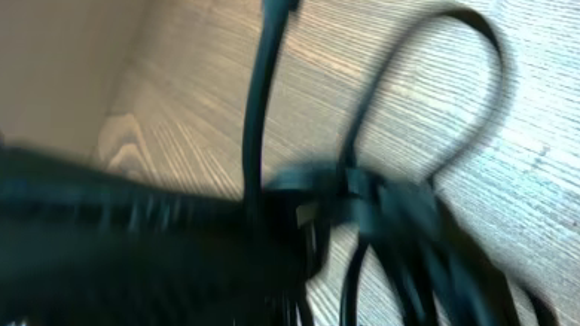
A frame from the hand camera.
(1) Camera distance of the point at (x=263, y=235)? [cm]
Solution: 11.9 centimetres
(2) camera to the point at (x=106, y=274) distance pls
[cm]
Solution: 10.7 centimetres
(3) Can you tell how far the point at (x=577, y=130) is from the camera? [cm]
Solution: 19.9 centimetres
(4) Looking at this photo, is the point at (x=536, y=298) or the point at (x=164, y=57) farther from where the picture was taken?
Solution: the point at (x=164, y=57)
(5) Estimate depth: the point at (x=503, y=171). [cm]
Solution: 22.4 centimetres
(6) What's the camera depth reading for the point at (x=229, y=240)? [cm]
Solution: 11.7 centimetres
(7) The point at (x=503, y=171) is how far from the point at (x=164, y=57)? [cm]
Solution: 54.5 centimetres
